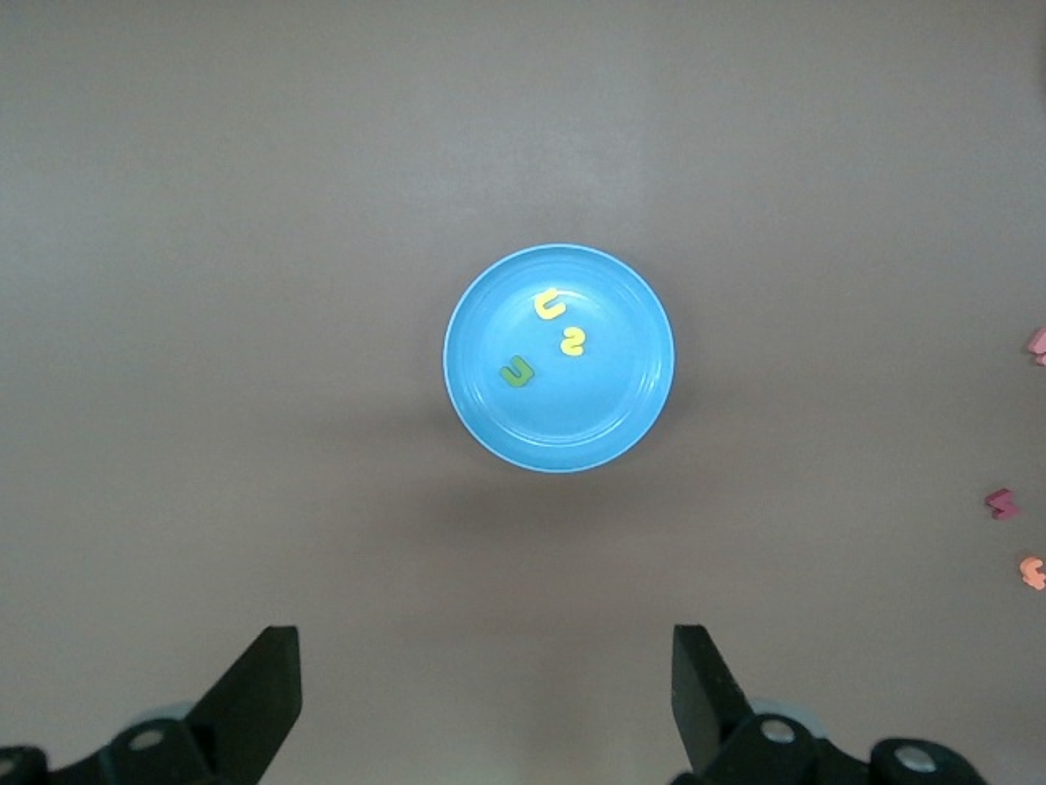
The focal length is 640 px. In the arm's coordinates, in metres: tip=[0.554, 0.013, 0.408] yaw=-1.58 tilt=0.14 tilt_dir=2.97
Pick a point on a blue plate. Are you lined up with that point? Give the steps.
Blue plate: at (558, 350)
Going straight down, the gripper lands at: (526, 366)
Error right in the image ≈ 0.028 m
Error up in the image ≈ 0.013 m
Image right, in the arm's axes = (cos(yaw), sin(yaw)) = (cos(-1.58), sin(-1.58)) = (-0.009, -1.000)
Image up, in the arm's axes = (-sin(yaw), cos(yaw)) = (1.000, -0.009)
Move = error right × image right + error up × image up = 0.028 × (-0.009, -1.000) + 0.013 × (1.000, -0.009) = (0.013, -0.028) m
Goal = tip + move = (0.554, 0.013) + (0.013, -0.028) = (0.567, -0.015) m
Distance to move = √(0.013² + (-0.028)²) = 0.031 m
Lined up (within 0.02 m)? 0.031 ≥ 0.02, so no
